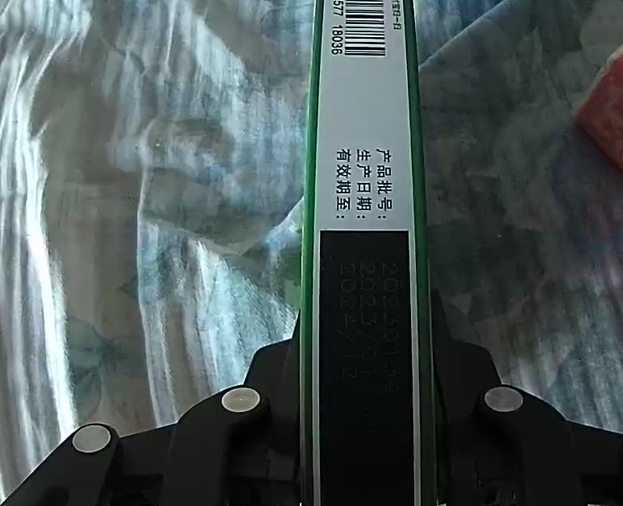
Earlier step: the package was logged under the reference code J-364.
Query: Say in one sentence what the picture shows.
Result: The picture shows a black gripper around a slim box with Chinese text and a barcode, above a patterned cloth.
Query: Guess how far the green box at pixel <364, 188> is from the lens.
Result: It's roughly 7.9 centimeters from the lens.
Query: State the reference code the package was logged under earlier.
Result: The package was logged under the reference code J-364.
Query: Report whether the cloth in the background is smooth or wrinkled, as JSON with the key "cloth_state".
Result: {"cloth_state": "wrinkled"}
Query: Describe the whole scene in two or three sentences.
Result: A narrow box with green edges, a pale printed section and a black panel sits between the black jaws of a gripper. Behind it is a wrinkled grey-blue patterned cloth, and part of a red object shows at the right edge.
Query: What is the distance between the spot at pixel <144, 395> and the spot at pixel <554, 359>, measured point to point?
Result: It's about 13.5 centimeters.
Query: Next, the distance between the spot at pixel <242, 114> and the green box at pixel <364, 188>.
Result: Roughly 11.2 centimeters in a straight line.
Query: How much more depth does the spot at pixel <242, 114> have than the spot at pixel <278, 505>?
Result: The gap is 10.5 centimeters.
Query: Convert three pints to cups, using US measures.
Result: Six cups
